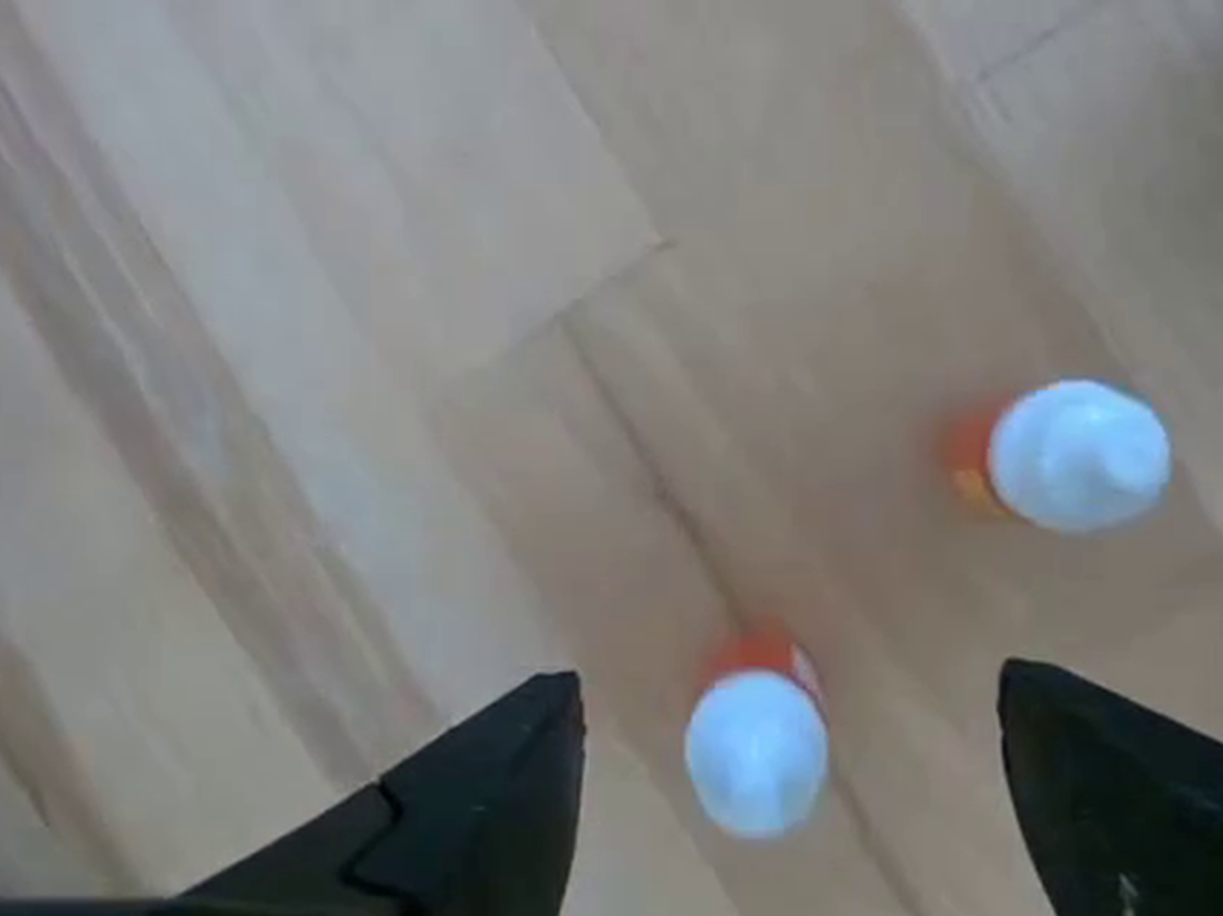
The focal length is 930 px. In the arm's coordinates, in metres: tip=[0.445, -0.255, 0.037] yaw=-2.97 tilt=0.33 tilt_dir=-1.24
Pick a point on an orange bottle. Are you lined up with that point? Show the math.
Orange bottle: pixel (756, 745)
Spot straight below the gripper: (785, 685)
Error right in the picture ≈ -0.003 m
Error up in the picture ≈ -0.006 m
Picture right, in the arm's axes = (cos(yaw), sin(yaw)) = (cos(-2.97), sin(-2.97)) = (-0.985, -0.171)
Picture up, in the arm's axes = (-sin(yaw), cos(yaw)) = (0.171, -0.985)
Move = error right × picture right + error up × picture up = -0.003 × (-0.985, -0.171) + (-0.006) × (0.171, -0.985) = (0.002, 0.006) m
Goal = tip + move = (0.445, -0.255) + (0.002, 0.006) = (0.447, -0.249) m
Length of the move = √(0.002² + 0.006²) = 0.006 m
Lined up (within 0.02 m)? 0.006 < 0.02, so yes
